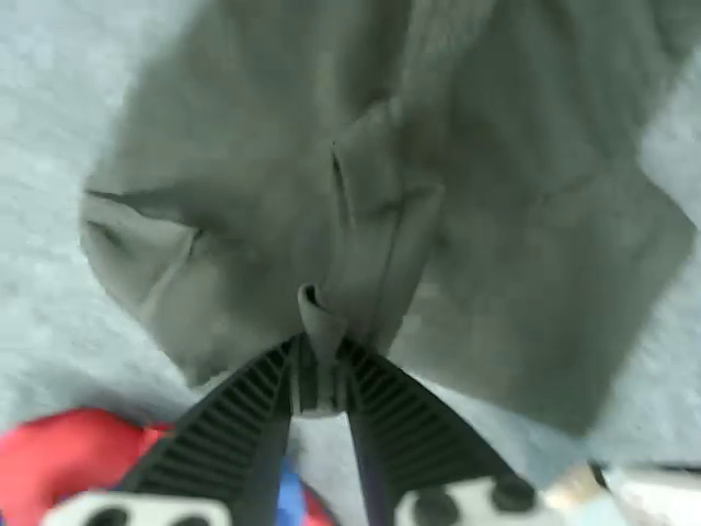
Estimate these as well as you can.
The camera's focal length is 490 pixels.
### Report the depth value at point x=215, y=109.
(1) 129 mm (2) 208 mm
(2)

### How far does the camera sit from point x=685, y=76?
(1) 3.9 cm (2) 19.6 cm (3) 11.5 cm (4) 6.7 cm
(2)

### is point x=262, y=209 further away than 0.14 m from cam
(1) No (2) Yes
(2)

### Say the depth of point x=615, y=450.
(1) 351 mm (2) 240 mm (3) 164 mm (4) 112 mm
(2)

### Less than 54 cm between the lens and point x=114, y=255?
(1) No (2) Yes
(2)

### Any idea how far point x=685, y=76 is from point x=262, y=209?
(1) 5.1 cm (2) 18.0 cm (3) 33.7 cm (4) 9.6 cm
(2)

